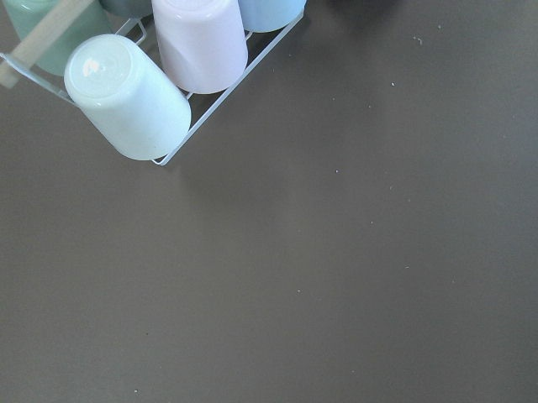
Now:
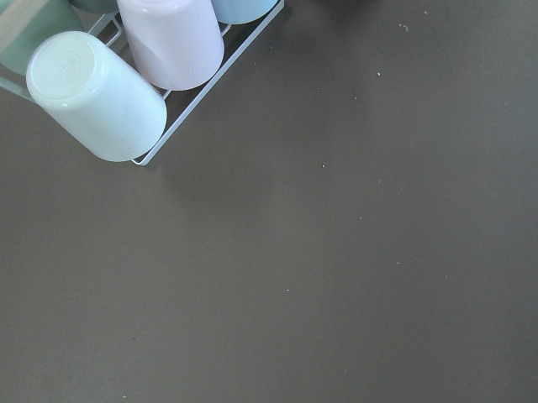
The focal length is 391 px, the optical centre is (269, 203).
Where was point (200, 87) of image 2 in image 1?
[222, 91]
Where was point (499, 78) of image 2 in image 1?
[509, 91]
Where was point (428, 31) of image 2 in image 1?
[441, 44]
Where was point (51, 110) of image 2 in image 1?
[86, 108]
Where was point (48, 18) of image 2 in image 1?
[83, 21]
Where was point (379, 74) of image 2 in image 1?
[393, 84]
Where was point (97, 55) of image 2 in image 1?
[134, 58]
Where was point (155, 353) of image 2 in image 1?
[167, 348]
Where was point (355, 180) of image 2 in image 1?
[367, 185]
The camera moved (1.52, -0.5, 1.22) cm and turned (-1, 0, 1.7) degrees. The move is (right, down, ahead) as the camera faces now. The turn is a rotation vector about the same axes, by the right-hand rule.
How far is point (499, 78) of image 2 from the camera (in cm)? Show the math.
Match in image 1: (509, 91)
Lens distortion: small
With the camera's turn undone = (509, 91) rotated by (1, 0, -1.7) degrees = (507, 76)
Parallax in x = 507 - 499 = 8 px, too small to triangulate
Estimated depth ≈ 39.9 cm
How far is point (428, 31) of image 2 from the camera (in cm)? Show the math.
Match in image 1: (441, 44)
Lens distortion: small
With the camera's turn undone = (441, 44) rotated by (1, 0, -1.7) degrees = (437, 31)
Parallax in x = 437 - 428 = 9 px, too small to triangulate
Estimated depth ≈ 40.1 cm
